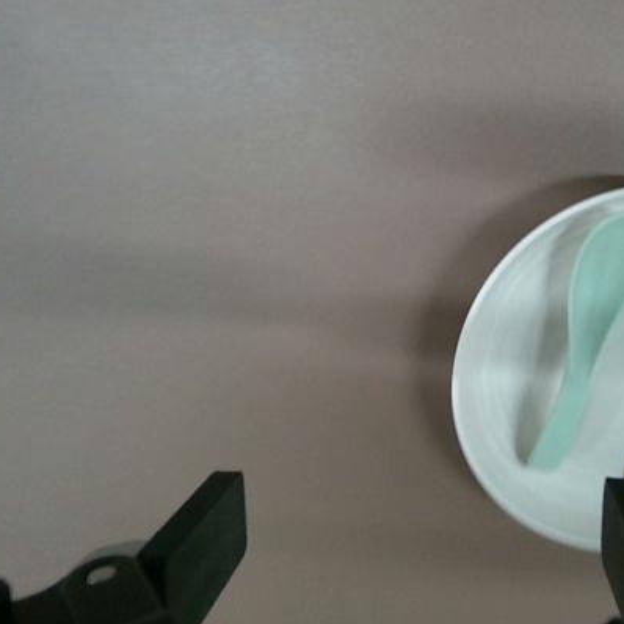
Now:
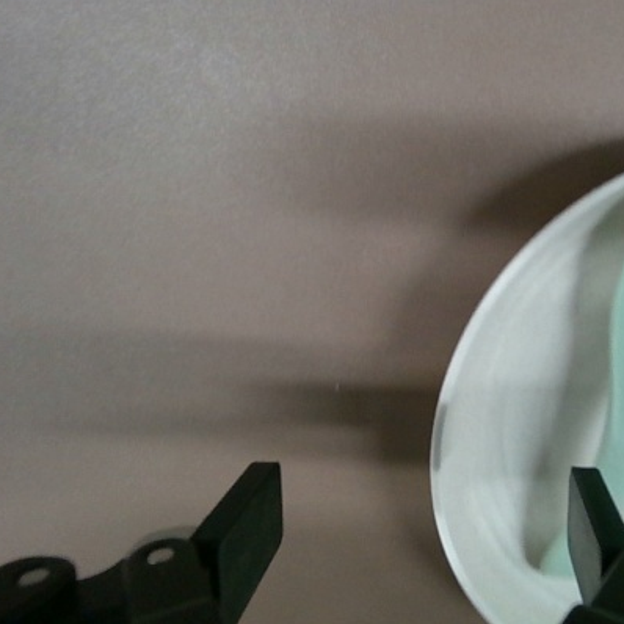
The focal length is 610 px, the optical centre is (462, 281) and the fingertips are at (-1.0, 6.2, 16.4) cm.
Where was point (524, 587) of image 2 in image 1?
[515, 475]
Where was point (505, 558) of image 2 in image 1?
[502, 456]
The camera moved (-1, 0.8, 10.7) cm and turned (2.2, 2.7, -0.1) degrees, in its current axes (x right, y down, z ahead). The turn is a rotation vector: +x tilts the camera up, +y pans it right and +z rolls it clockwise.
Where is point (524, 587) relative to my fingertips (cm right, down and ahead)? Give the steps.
Match in image 1: (515, 475)
Lens distortion: small
Corrected for the turn = (515, 475) rotated by (-2.2, -2.7, 0.1) degrees = (486, 501)
Parallax in y = 501 - 587 = -86 px
Pixels from centre = 501 - 281 = 220 px
Depth = (focal length · move down - pixels from centre · move ahead) / parallax = (610 · 0.8 - 220 · 10.7) / (-86) = (488 - 2354) / (-86) = -1866 / (-86) = 21.7 cm
Right of the camera = (x - centre x) · depth / focal length = (524 - 462) · 21.7 / 610 = 2.2 cm
Down from the camera = (y - centre y) · depth / focal length = (587 - 281) · 21.7 / 610 = 10.9 cm
From the fingertips = (right, down, depth) - fingertips = (2.2, 10.9, 21.7) - (-1.0, 6.2, 16.4) = (3.2, 4.7, 5.3) cm
Between the fingers? no
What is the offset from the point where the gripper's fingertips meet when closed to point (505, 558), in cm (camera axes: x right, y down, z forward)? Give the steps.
Match in image 1: (502, 456)
Lens distortion: small
Corrected for the turn = (502, 456) rotated by (-2.2, -2.7, 0.1) degrees = (473, 481)
Parallax in y = 481 - 558 = -77 px
Pixels from centre = 481 - 281 = 200 px
Depth = (focal length · move down - pixels from centre · move ahead) / parallax = (610 · 0.8 - 200 · 10.7) / (-77) = (488 - 2140) / (-77) = -1652 / (-77) = 21.5 cm
Right of the camera = (x - centre x) · depth / focal length = (505 - 462) · 21.5 / 610 = 1.5 cm
Down from the camera = (y - centre y) · depth / focal length = (558 - 281) · 21.5 / 610 = 9.8 cm
From the fingertips = (right, down, depth) - fingertips = (1.5, 9.8, 21.5) - (-1.0, 6.2, 16.4) = (2.5, 3.6, 5.1) cm
Between the fingers? no
